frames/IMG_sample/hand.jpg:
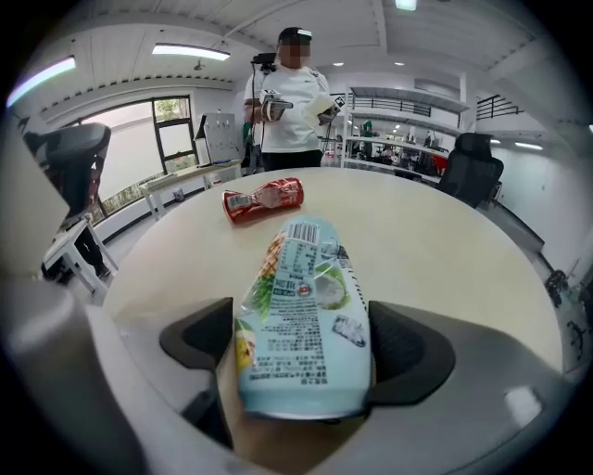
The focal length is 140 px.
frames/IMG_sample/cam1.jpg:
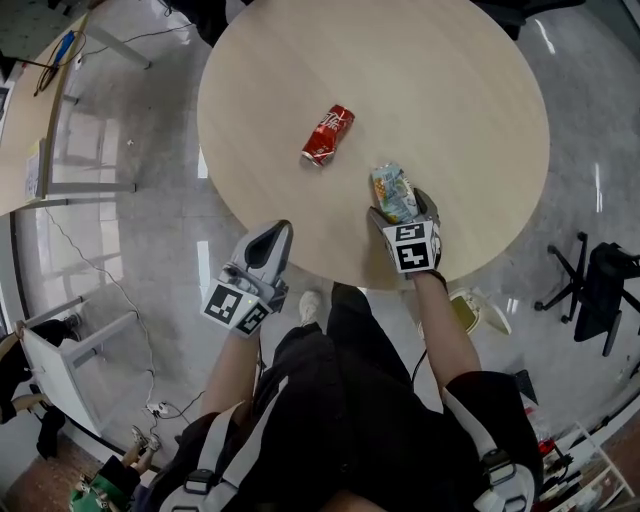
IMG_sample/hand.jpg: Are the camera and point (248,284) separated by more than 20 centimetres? No.
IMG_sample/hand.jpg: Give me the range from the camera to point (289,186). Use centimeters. 23.5
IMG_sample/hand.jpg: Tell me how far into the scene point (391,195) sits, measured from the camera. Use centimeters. 33.6
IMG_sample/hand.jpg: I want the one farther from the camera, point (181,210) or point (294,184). point (181,210)
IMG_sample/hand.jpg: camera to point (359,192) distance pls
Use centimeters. 34.5
